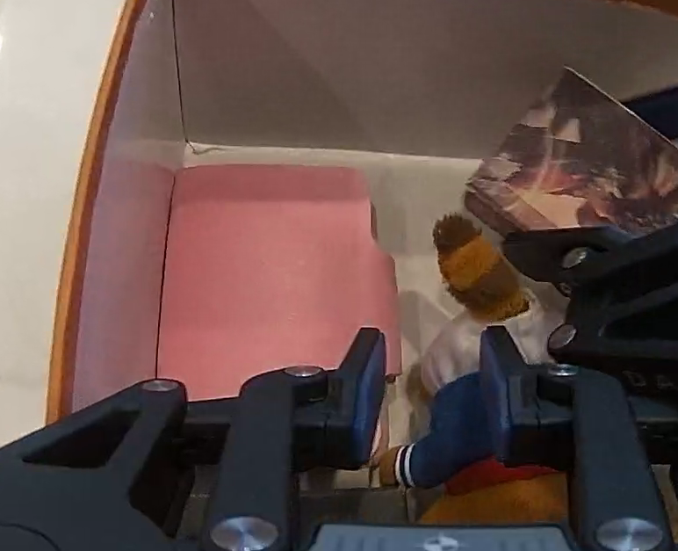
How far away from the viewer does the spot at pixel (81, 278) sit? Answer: approximately 0.11 m
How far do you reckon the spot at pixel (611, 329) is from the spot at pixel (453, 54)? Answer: approximately 0.11 m
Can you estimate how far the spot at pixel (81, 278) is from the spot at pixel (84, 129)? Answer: approximately 0.16 m
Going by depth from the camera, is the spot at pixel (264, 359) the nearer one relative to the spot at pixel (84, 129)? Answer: yes
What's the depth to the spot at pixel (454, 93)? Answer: approximately 0.22 m
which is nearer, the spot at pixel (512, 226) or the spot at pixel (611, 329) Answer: the spot at pixel (611, 329)
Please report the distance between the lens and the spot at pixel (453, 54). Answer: approximately 0.20 m
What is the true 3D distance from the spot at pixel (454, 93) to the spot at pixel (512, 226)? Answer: approximately 0.06 m
